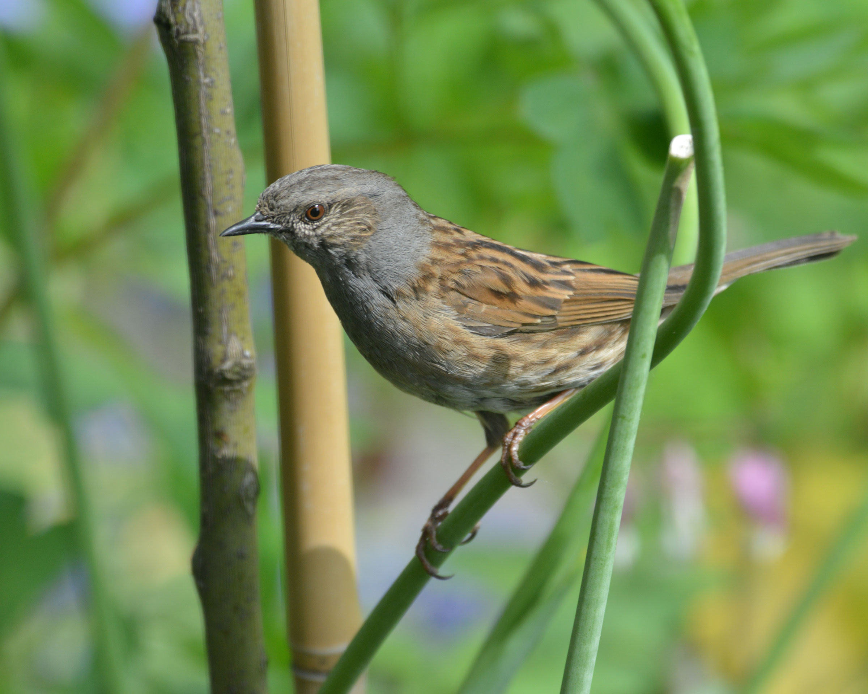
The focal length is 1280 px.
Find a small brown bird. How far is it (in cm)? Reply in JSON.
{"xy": [469, 303], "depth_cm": 29.0}
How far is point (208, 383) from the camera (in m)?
0.223
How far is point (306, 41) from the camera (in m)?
0.213
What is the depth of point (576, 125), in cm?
29.3
